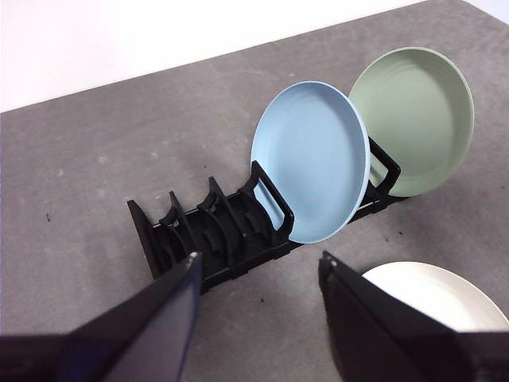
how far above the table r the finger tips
12.4 inches

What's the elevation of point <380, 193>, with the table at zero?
1.1 inches

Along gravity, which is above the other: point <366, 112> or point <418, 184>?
point <366, 112>

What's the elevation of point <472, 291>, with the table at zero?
1.0 inches

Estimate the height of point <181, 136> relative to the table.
0.0 inches

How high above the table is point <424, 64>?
6.7 inches

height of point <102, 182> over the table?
0.0 inches

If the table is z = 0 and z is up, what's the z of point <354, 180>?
4.9 inches

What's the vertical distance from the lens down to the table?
17.1 inches

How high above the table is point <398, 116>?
3.9 inches

